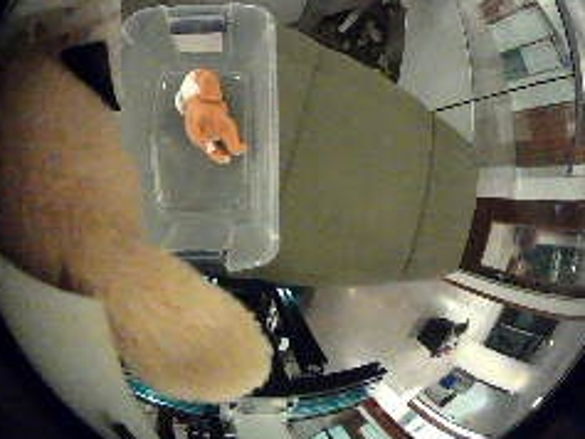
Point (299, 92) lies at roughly 418 mm from the camera.
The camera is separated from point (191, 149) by 386 mm.
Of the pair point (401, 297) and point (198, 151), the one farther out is point (401, 297).
